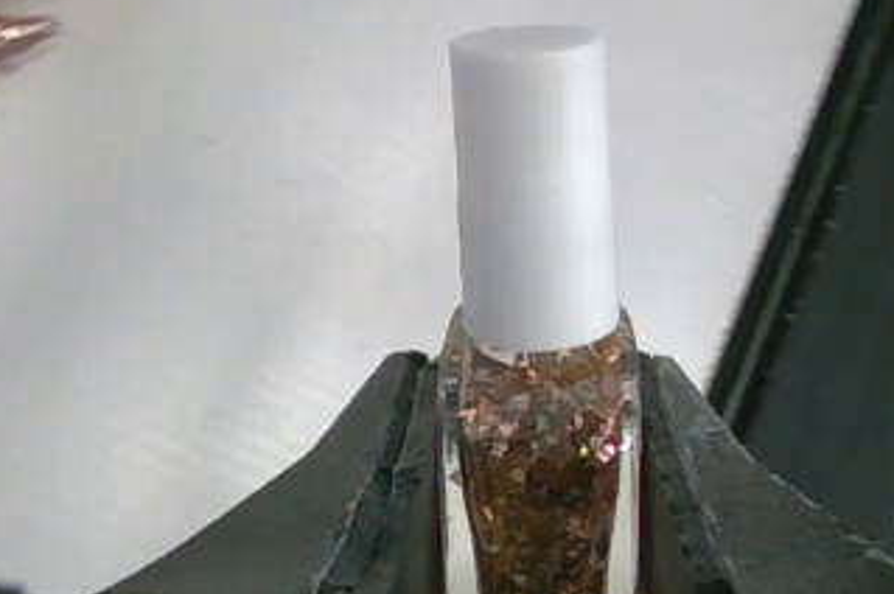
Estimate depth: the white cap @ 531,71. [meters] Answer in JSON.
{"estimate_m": 0.115}
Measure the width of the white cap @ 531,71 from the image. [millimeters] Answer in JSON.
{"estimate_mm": 15}
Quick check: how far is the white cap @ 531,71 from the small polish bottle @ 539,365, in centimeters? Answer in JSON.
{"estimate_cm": 3.0}
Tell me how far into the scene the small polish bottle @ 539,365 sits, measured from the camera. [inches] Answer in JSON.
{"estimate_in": 4.8}
